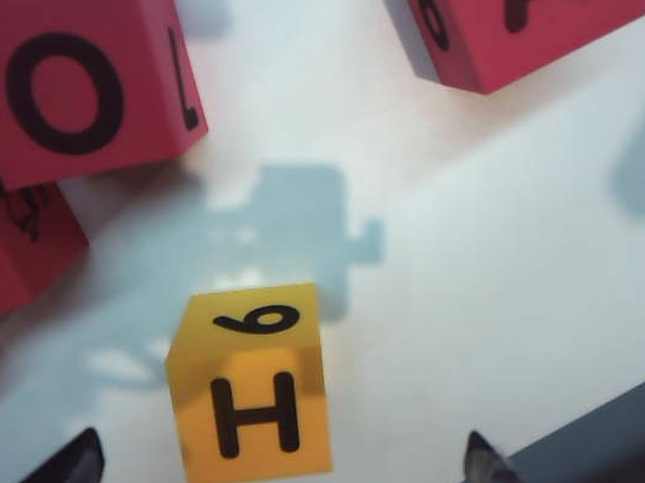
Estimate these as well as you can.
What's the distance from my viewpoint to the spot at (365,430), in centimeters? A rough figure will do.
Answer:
25 cm
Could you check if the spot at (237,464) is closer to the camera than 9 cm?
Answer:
No
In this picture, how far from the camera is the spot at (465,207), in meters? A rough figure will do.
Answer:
0.22 m
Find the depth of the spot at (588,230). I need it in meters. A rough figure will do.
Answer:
0.22 m
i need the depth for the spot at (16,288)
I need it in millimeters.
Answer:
164 mm
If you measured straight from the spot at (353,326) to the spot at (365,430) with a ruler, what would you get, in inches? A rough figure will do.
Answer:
2 in
